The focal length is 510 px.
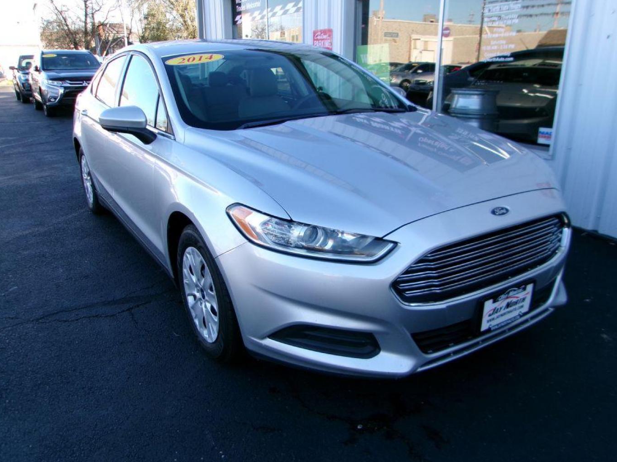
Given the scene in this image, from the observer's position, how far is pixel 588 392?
2.50m

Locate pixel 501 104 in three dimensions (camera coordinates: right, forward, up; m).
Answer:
(2.18, 5.76, 1.43)

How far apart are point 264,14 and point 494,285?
9697 mm

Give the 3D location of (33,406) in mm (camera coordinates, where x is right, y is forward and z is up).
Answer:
(-1342, 2466, -859)

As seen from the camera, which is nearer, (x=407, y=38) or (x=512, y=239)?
(x=512, y=239)

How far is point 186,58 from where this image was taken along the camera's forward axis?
136 inches

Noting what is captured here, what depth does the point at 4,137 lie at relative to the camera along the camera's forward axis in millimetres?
11039

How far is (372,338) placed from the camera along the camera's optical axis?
2.09m

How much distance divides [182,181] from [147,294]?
126cm

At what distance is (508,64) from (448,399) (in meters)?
4.44

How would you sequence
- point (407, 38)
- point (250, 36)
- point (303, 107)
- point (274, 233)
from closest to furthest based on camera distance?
point (274, 233) → point (303, 107) → point (407, 38) → point (250, 36)

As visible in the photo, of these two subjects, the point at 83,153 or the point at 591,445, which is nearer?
the point at 591,445

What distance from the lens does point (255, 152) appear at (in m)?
2.58

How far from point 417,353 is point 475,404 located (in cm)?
57

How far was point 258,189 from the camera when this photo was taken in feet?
7.38

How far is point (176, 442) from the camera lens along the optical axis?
87.8 inches

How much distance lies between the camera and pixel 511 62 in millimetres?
5612

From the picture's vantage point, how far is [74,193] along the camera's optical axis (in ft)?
20.9

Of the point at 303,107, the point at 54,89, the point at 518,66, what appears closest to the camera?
the point at 303,107

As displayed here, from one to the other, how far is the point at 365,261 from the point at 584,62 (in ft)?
11.7

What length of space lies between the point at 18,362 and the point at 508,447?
256cm

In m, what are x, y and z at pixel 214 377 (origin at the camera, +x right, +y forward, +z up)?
(-0.50, 2.66, -0.77)

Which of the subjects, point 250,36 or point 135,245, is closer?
point 135,245
